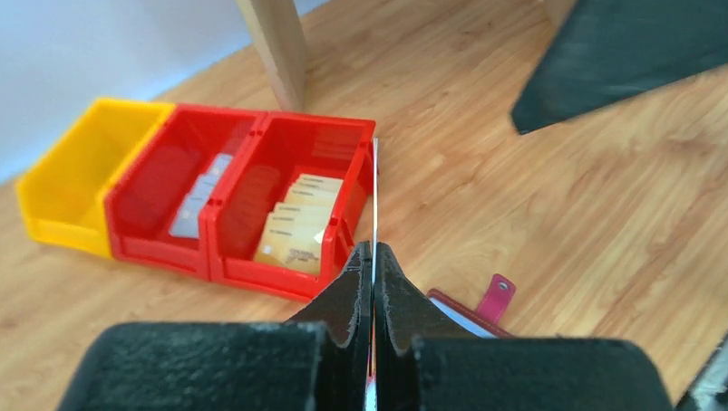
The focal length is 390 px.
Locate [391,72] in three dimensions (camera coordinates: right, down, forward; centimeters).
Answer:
(3.9, -18.9, 55.6)

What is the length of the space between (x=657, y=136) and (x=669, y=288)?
7.27 inches

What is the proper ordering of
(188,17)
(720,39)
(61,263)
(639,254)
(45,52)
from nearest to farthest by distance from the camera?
(720,39) → (639,254) → (61,263) → (45,52) → (188,17)

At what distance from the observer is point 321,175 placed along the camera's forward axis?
458 millimetres

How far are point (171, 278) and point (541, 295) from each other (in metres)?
0.366

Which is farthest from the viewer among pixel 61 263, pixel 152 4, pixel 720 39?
pixel 152 4

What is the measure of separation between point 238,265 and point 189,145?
0.190m

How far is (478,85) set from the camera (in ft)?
1.676

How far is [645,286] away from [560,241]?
76 millimetres

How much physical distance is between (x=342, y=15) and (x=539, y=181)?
458mm

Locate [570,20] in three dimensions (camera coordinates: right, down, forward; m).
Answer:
(0.053, -0.048, 0.098)

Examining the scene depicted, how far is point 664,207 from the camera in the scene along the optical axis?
36.5 centimetres

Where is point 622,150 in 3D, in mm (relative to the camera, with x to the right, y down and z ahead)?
(280, -60, 412)

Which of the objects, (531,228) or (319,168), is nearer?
(531,228)

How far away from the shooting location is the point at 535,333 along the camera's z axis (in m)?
0.320

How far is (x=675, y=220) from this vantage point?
356 mm

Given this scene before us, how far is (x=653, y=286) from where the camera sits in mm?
325

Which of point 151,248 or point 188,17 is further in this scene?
point 188,17

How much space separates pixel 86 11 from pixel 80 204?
263mm

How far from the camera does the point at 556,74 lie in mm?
101

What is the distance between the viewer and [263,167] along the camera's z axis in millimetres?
410

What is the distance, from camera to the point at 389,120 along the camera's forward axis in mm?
499

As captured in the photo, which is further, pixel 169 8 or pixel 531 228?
pixel 169 8
